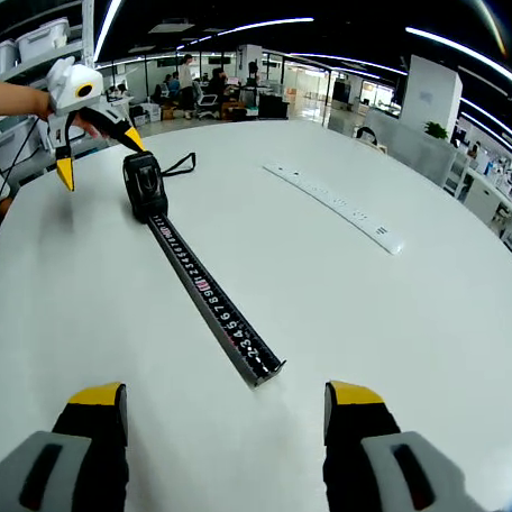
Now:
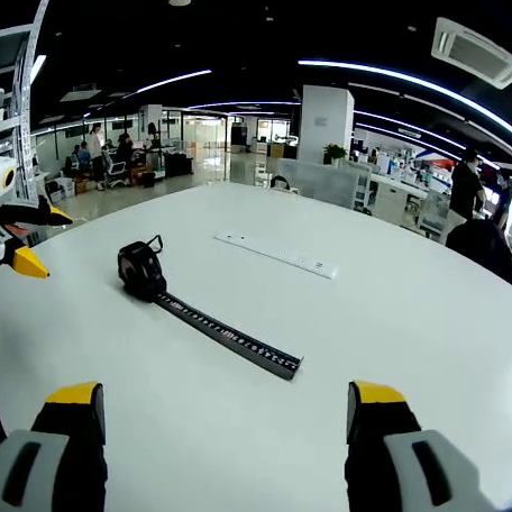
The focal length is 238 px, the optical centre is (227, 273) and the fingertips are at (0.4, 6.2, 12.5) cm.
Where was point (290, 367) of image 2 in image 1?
[260, 368]
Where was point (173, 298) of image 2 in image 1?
[168, 222]
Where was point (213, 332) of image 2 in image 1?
[186, 277]
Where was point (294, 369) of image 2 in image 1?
[265, 373]
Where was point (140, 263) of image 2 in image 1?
[135, 173]
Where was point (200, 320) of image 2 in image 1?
[180, 256]
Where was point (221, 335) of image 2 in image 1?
[194, 284]
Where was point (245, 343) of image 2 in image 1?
[217, 304]
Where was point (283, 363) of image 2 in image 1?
[254, 357]
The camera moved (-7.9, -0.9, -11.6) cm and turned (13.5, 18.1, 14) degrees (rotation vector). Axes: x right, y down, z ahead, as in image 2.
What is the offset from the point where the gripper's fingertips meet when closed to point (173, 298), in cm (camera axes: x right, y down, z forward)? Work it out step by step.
Match in image 1: (168, 222)
Lens distortion: small
Corrected for the turn = (168, 222) rotated by (-13.5, -18.1, -14) degrees = (75, 303)
Disparity in x = 75 - 173 = -98 px
Pixels from centre = 75 - 227 = -152 px
Depth = (focal length * move right - pixels from centre * move ahead) / disparity = (238 * (-7.9) - (-152) * (-11.6)) / (-98) = (-1880.2 - 1763.2) / (-98) = -3643.4 / (-98) = 37.2 cm
Right of the camera: about -8.6 cm
Down from the camera: about 3.9 cm
Offset = (right, down, depth) - fingertips = (-8.6, 3.9, 37.2) - (0.4, 6.2, 12.5) = (-9.0, -2.3, 24.7) cm
Is that point where the fingertips would close? no
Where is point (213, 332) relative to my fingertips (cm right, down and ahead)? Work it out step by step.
Match in image 1: (186, 277)
Lens distortion: small
Corrected for the turn = (186, 277) rotated by (-13.5, -18.1, -14) degrees = (108, 360)
Disparity in x = 108 - 213 = -105 px
Pixels from centre = 108 - 227 = -119 px
Depth = (focal length * move right - pixels from centre * move ahead) / disparity = (238 * (-7.9) - (-119) * (-11.6)) / (-105) = (-1880.2 - 1380.4) / (-105) = -3260.6 / (-105) = 31.1 cm
Right of the camera: about -1.8 cm
Down from the camera: about 7.9 cm
Offset = (right, down, depth) - fingertips = (-1.8, 7.9, 31.1) - (0.4, 6.2, 12.5) = (-2.2, 1.7, 18.6) cm
Is that point where the fingertips would close? no
